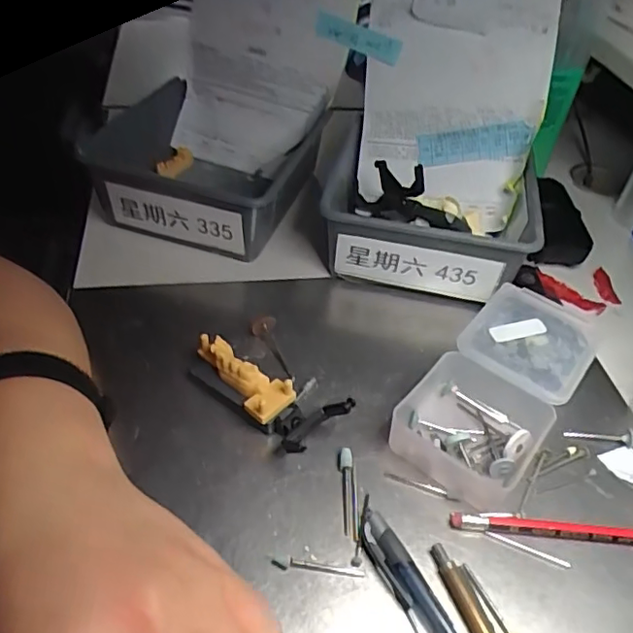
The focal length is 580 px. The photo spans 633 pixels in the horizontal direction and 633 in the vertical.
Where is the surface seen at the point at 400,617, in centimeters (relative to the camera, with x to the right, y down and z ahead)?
(3.9, 14.2, 27.4)

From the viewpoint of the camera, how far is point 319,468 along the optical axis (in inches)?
12.87

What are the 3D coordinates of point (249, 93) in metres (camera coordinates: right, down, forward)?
(-0.058, -0.193, 0.506)

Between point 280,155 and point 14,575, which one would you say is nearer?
point 14,575

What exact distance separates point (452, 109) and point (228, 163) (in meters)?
0.203

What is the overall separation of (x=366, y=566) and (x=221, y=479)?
9.0 centimetres

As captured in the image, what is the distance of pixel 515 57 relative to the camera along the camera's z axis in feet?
1.516

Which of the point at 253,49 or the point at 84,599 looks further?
the point at 253,49

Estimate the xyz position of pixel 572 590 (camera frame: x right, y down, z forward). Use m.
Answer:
(0.127, 0.137, 0.291)

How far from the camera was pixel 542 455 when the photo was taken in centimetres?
34.2

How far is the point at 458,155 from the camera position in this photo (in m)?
0.492

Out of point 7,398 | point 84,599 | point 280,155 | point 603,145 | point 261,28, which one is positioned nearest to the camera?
point 84,599

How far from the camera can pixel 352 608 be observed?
0.909ft

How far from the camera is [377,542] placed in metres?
0.294

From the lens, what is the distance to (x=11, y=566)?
0.183 m

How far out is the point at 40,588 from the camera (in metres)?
0.177

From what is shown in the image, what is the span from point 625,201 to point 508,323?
0.862ft

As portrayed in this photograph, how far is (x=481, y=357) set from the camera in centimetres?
36.5

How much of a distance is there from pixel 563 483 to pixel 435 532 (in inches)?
3.45

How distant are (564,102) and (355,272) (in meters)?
0.270

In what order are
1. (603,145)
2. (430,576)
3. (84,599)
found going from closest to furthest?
(84,599)
(430,576)
(603,145)

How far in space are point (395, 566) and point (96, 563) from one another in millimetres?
155

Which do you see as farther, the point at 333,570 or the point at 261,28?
the point at 261,28
